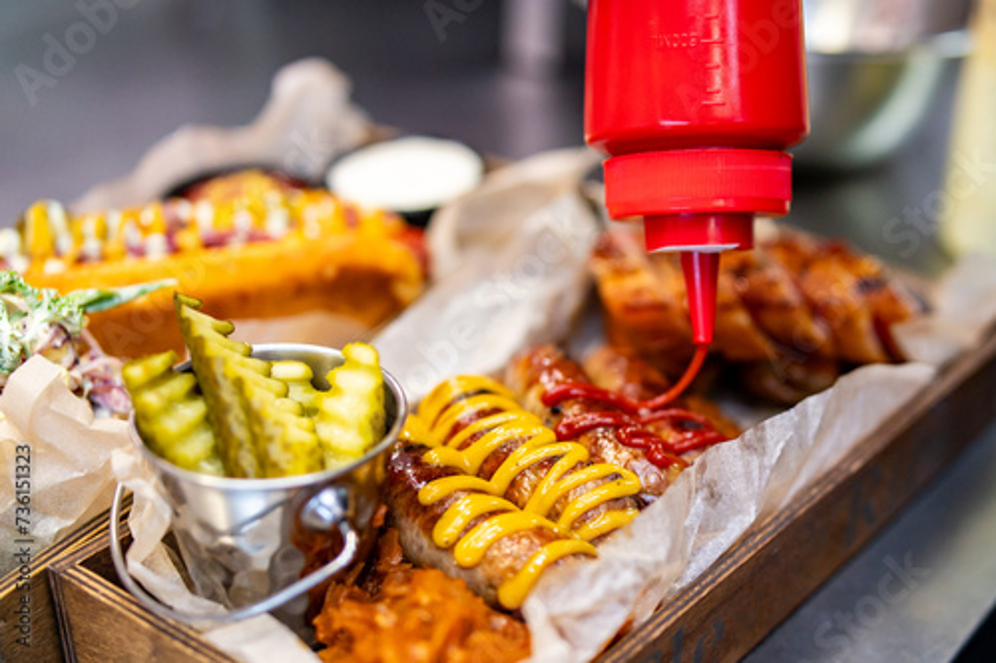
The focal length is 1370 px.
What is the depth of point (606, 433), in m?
0.418
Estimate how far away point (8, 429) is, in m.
0.384
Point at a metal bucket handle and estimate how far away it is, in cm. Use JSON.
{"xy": [242, 610], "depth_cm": 33.2}
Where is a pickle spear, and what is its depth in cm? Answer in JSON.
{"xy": [222, 385], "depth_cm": 33.9}
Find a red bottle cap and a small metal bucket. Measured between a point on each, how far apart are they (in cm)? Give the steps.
Red bottle cap: pixel (698, 182), depth ~ 36.0 cm
Small metal bucket: pixel (265, 518), depth ~ 33.4 cm
Difference across the image ~ 13.8 cm
Depth difference = 36.0 - 33.4 = 2.6 cm
Distance = sqrt(difference across the image**2 + depth difference**2) = sqrt(13.8**2 + 2.6**2) = 14.0 cm
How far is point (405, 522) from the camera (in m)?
0.379
